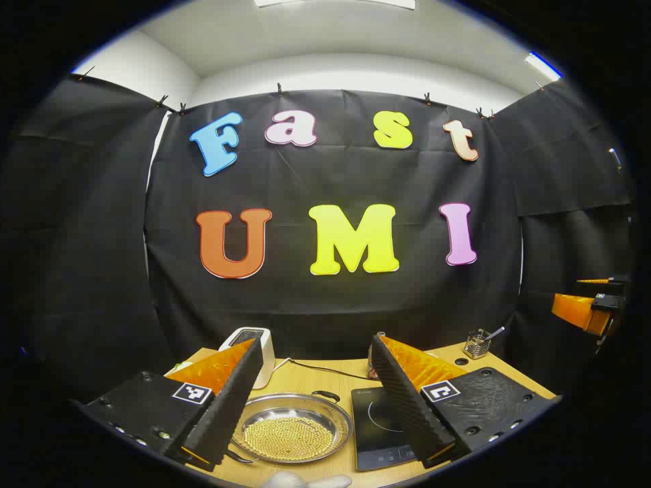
The actual distance between the spot at [361, 236] and the spot at [214, 337] is close to 28.8 inches.
The spot at [361, 236] sits 29.9 inches from the camera.
The image puts the spot at [181, 289] at a depth of 28.0 inches.
Looking through the camera, the spot at [445, 245] is about 30.2 inches away.
Taking depth into account, the spot at [361, 137] and the spot at [181, 289] are 39.6 inches apart.
The camera sees the spot at [387, 276] at a depth of 29.7 inches.
